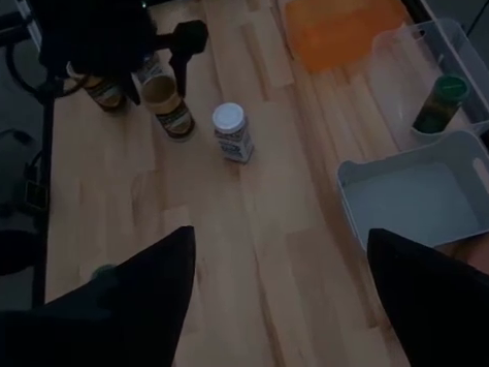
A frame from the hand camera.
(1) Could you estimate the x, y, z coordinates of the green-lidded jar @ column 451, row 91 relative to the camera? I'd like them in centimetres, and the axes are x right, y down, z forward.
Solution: [26.0, -12.3, 44.6]
